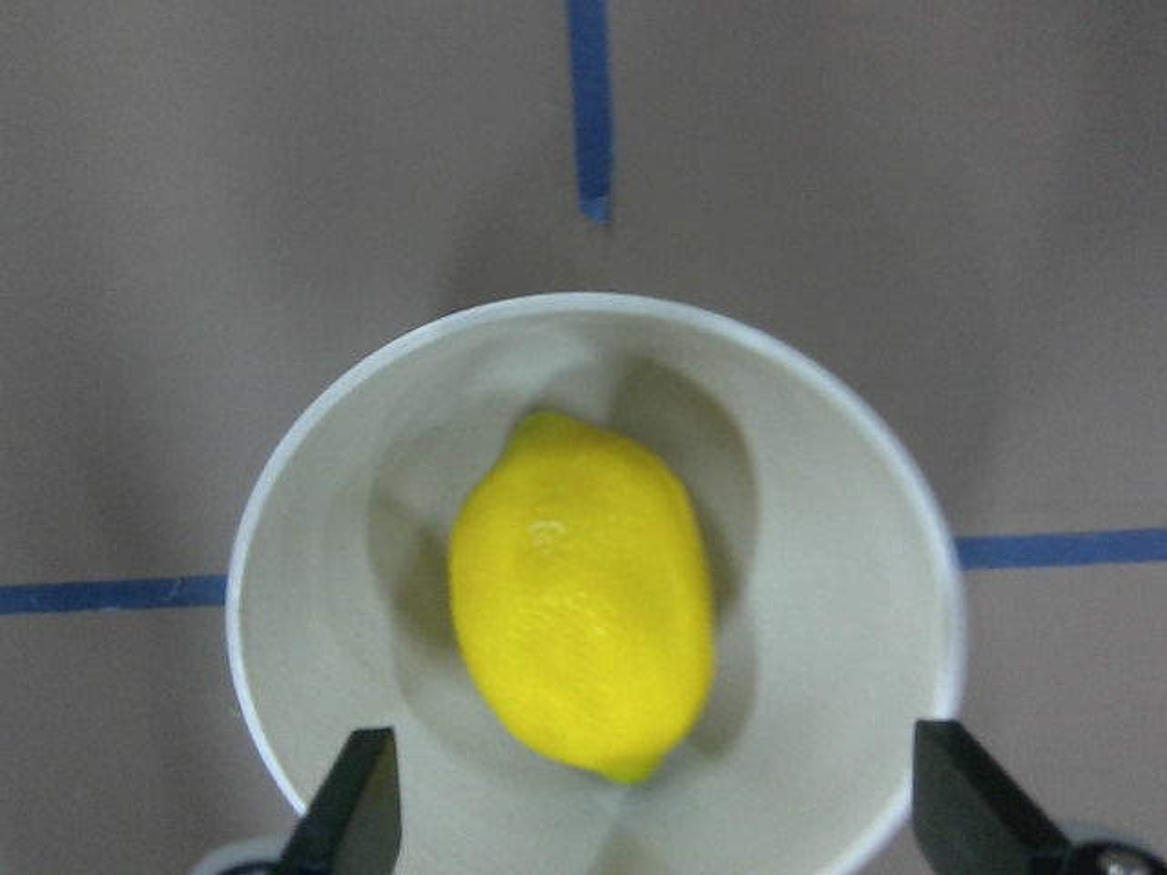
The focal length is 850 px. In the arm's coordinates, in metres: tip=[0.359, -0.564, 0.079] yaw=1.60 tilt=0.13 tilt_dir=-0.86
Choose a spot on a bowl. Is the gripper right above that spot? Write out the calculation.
Bowl: at (830, 549)
Spot straight below the gripper: (652, 678)
Gap right in the picture ≈ 0.044 m
Gap up in the picture ≈ 0.018 m
Picture right, in the arm's axes = (cos(yaw), sin(yaw)) = (cos(1.60), sin(1.60)) = (-0.029, 1.000)
Picture up, in the arm's axes = (-sin(yaw), cos(yaw)) = (-1.000, -0.029)
Move = gap right * picture right + gap up * picture up = 0.044 * (-0.029, 1.000) + 0.018 * (-1.000, -0.029) = (-0.019, 0.043) m
Goal = tip + move = (0.359, -0.564) + (-0.019, 0.043) = (0.340, -0.521) m
Length of the move = sqrt((-0.019)^2 + 0.043^2) = 0.047 m
Lined up (within 0.02 m)? 0.047 >= 0.02, so no
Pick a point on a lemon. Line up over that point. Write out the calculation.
Lemon: at (584, 591)
Spot straight below the gripper: (652, 678)
Gap right in the picture ≈ -0.014 m
Gap up in the picture ≈ 0.019 m
Picture right, in the arm's axes = (cos(yaw), sin(yaw)) = (cos(1.60), sin(1.60)) = (-0.029, 1.000)
Picture up, in the arm's axes = (-sin(yaw), cos(yaw)) = (-1.000, -0.029)
Move = gap right * picture right + gap up * picture up = -0.014 * (-0.029, 1.000) + 0.019 * (-1.000, -0.029) = (-0.019, -0.015) m
Goal = tip + move = (0.359, -0.564) + (-0.019, -0.015) = (0.340, -0.579) m
Length of the move = sqrt((-0.019)^2 + (-0.015)^2) = 0.024 m
Lined up already (within 0.02 m)? 0.024 >= 0.02, so no
